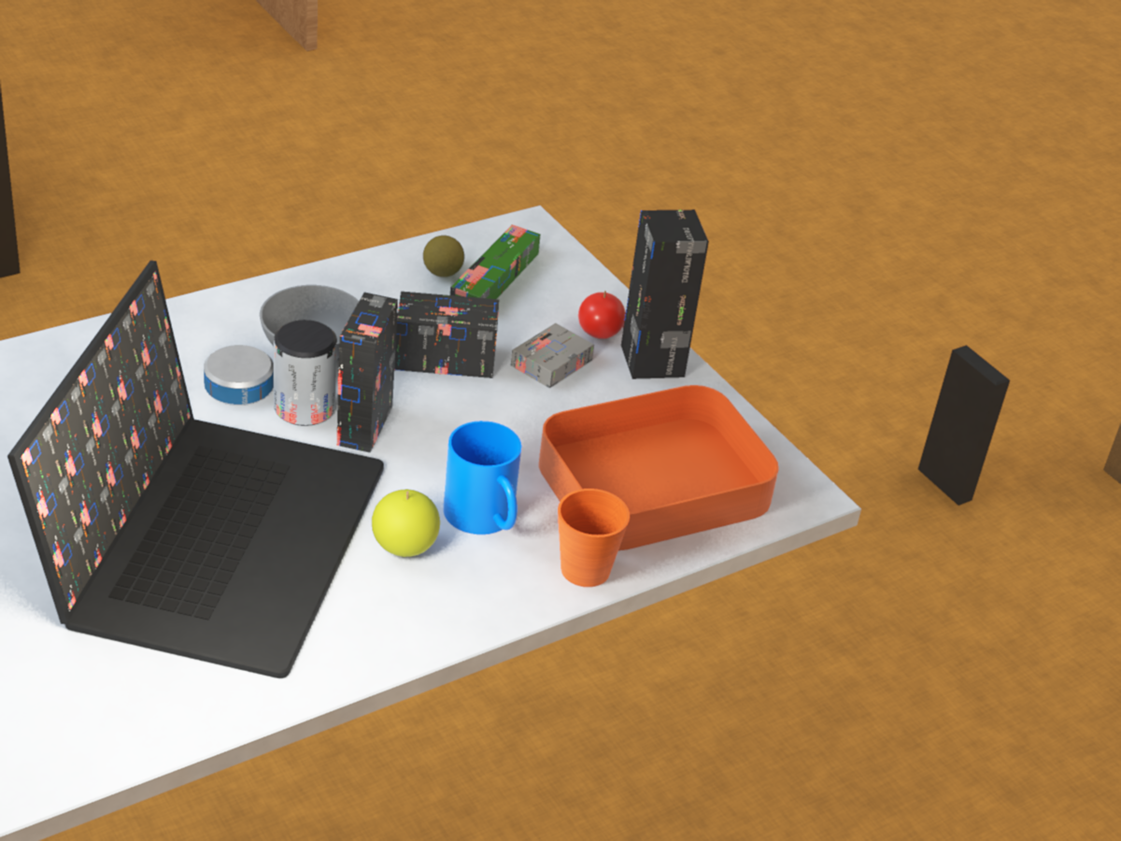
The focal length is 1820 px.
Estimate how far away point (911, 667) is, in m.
3.232
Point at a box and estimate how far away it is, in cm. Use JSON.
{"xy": [552, 355], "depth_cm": 230.2}
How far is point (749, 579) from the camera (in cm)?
336.9
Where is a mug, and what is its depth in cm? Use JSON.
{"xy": [486, 485], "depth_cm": 202.0}
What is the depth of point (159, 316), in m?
2.046
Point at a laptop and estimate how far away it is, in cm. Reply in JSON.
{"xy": [179, 506], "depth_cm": 203.7}
